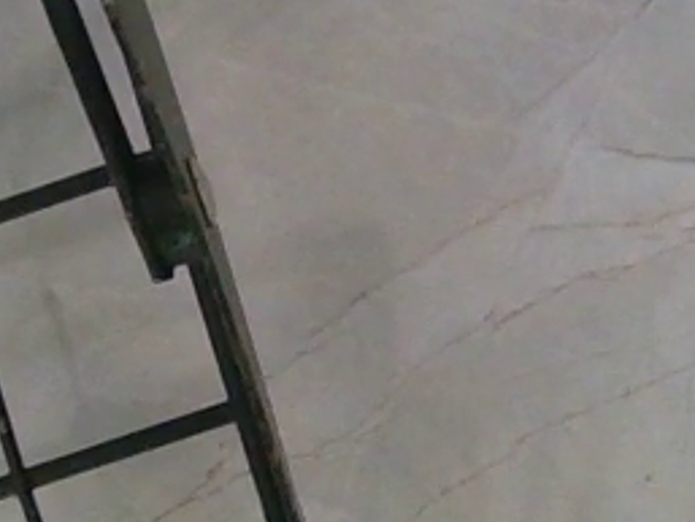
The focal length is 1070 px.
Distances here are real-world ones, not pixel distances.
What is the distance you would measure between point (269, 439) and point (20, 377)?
0.041 m

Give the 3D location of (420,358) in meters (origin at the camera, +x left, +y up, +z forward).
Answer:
(-0.011, -0.015, 0.169)

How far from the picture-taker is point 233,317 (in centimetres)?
16.7

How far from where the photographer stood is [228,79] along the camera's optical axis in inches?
6.64

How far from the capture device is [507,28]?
0.171 m

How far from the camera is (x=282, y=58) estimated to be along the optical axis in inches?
6.66

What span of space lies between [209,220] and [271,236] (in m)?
0.010

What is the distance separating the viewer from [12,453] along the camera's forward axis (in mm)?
164

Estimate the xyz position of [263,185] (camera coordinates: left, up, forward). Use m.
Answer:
(0.014, 0.012, 0.168)

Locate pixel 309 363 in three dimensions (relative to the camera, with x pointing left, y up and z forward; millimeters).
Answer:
(6, -16, 168)

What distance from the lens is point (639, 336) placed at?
17.1 centimetres

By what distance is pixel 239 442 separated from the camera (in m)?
0.167

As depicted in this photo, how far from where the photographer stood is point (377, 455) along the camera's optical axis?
16.8 centimetres

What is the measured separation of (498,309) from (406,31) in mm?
46

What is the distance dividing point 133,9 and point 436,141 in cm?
5.3

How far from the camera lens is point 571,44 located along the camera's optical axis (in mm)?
172

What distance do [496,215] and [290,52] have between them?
0.041 meters
